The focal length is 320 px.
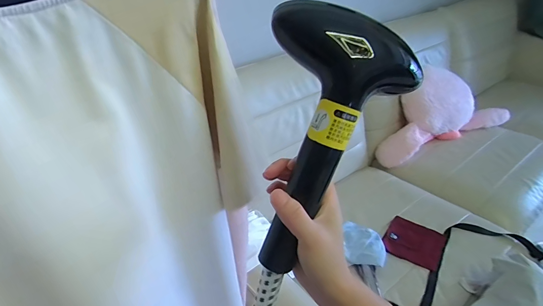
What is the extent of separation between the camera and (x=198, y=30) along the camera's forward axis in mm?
322

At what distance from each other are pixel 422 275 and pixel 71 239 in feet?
3.139

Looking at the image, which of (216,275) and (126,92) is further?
(216,275)

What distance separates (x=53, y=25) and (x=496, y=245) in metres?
1.205

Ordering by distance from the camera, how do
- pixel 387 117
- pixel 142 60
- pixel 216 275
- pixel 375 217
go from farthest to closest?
pixel 387 117 → pixel 375 217 → pixel 216 275 → pixel 142 60

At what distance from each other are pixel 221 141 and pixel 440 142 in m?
1.350

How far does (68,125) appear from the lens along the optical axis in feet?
0.864

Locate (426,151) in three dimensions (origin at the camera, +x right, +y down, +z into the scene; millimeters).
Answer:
(665, -8, 1377)

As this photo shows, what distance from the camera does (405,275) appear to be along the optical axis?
0.946 meters

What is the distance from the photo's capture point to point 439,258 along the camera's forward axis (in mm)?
984

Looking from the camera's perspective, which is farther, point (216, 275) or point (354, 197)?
point (354, 197)

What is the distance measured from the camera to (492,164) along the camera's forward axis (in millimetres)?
1309

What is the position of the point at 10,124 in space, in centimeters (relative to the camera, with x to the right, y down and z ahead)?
(-18.9, -2.1, 23.2)

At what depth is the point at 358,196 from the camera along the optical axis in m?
1.350

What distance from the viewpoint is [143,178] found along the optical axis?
0.325 m

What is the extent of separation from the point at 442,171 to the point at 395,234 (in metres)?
0.449

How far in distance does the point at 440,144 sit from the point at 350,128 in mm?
1336

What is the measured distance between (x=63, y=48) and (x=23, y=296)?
203 mm

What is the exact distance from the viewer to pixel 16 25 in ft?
0.733

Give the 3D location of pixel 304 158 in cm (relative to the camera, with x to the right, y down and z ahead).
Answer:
(2.9, 0.5, 27.8)

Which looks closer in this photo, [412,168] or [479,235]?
[479,235]

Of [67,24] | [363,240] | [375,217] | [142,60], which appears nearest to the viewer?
[67,24]

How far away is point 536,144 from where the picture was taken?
54.64 inches
